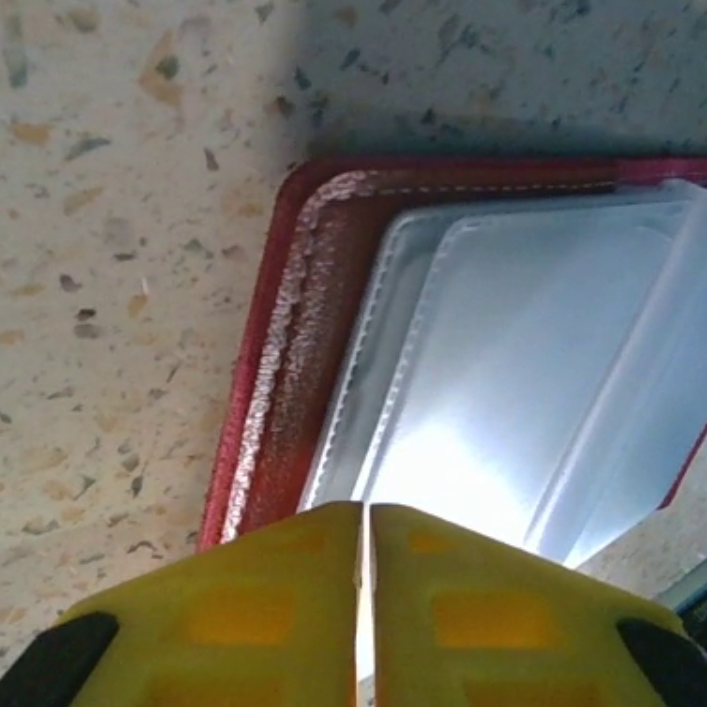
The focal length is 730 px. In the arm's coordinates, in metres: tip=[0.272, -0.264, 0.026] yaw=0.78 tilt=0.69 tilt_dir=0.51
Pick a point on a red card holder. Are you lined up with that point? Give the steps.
Red card holder: pixel (338, 203)
Where the gripper would land, going straight down: (330, 500)
Error right in the picture: about 0.004 m
Error up in the picture: about 0.044 m
Picture right, in the arm's axes = (cos(yaw), sin(yaw)) = (cos(0.78), sin(0.78)) = (0.711, 0.703)
Picture up, in the arm's axes = (-sin(yaw), cos(yaw)) = (-0.703, 0.711)
Move = error right * picture right + error up * picture up = 0.004 * (0.711, 0.703) + 0.044 * (-0.703, 0.711) = (-0.028, 0.034) m
Target = tip + move = (0.272, -0.264) + (-0.028, 0.034) = (0.244, -0.230) m
Distance to move = sqrt((-0.028)^2 + 0.034^2) = 0.044 m
Lined up (within 0.02 m)? 0.044 >= 0.02, so no
